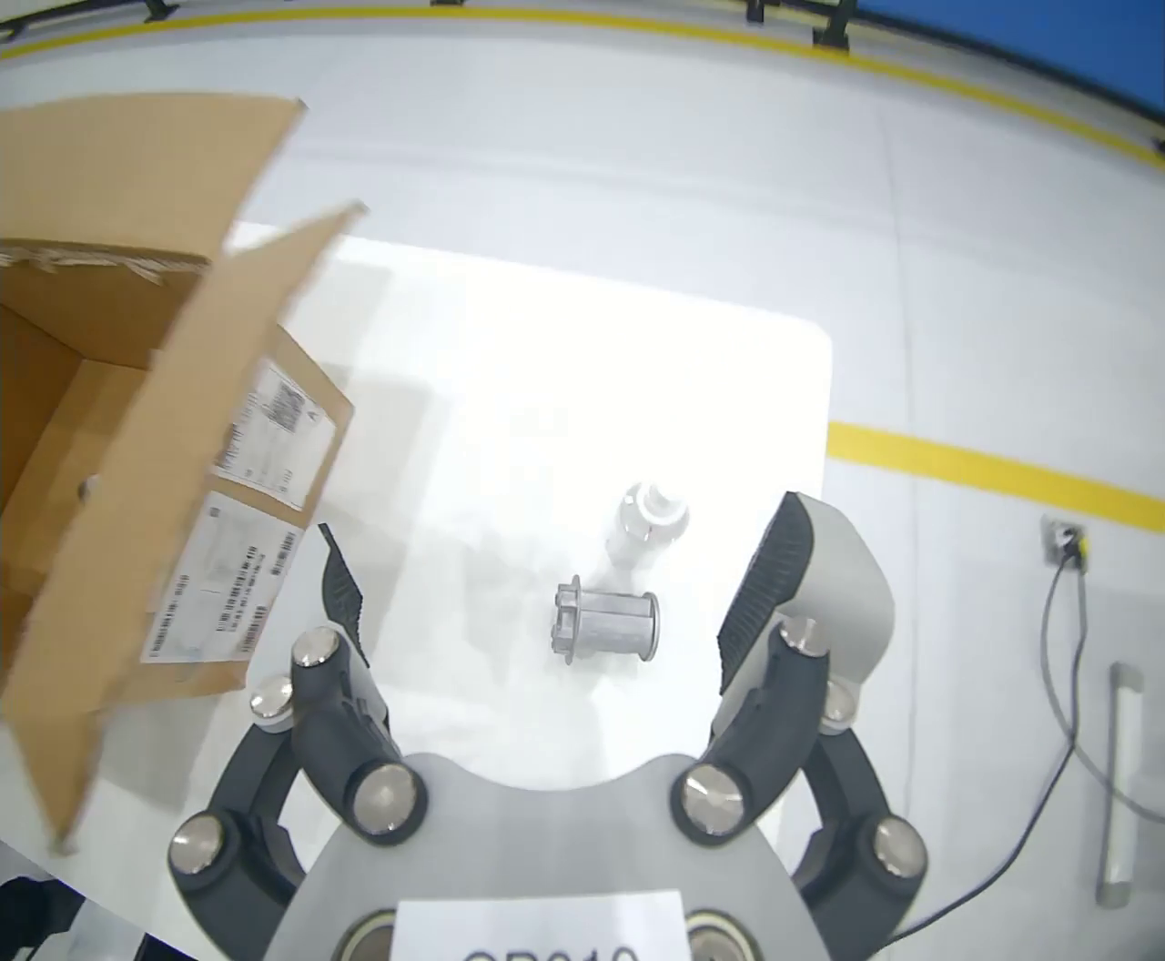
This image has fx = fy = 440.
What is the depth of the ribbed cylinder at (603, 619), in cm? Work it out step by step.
Actual span ≈ 6.7 cm
Edge pixels: (554, 619), (659, 619)
Span in pixels = 659 − 554 = 105 px
Distance = focal length × actual span ÷ span in pixels = 440 × 6.7 ÷ 105 = 28.1 cm
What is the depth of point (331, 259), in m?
0.422
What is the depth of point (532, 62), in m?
1.505
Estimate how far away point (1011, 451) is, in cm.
101.9
